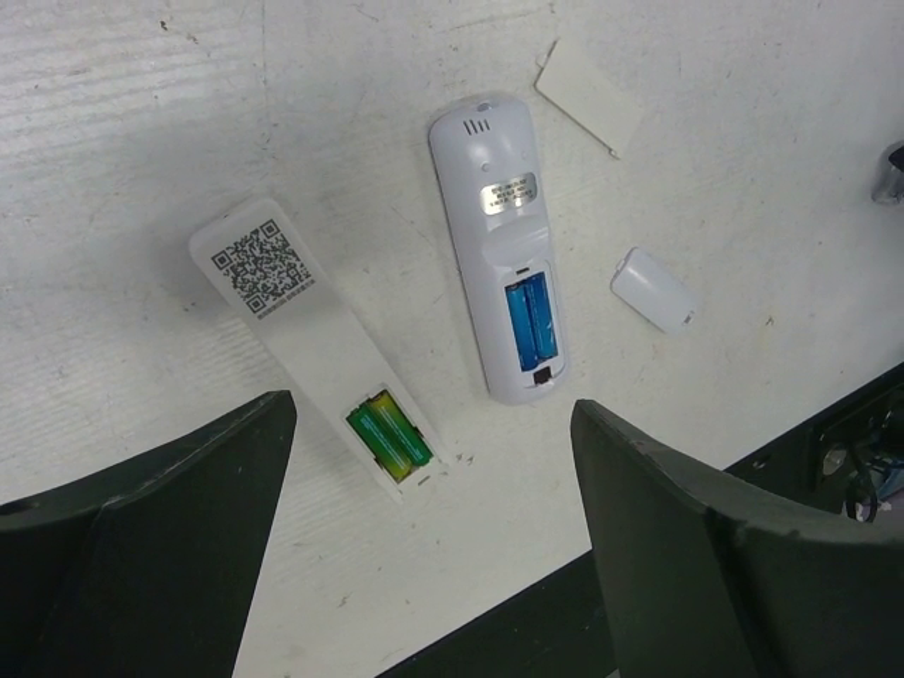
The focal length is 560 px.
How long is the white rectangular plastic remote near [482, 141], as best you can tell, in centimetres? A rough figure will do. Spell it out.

fourteen centimetres

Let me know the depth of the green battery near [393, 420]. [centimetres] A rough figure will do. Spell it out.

twenty-five centimetres

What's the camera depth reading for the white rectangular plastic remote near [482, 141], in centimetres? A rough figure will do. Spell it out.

twenty-two centimetres

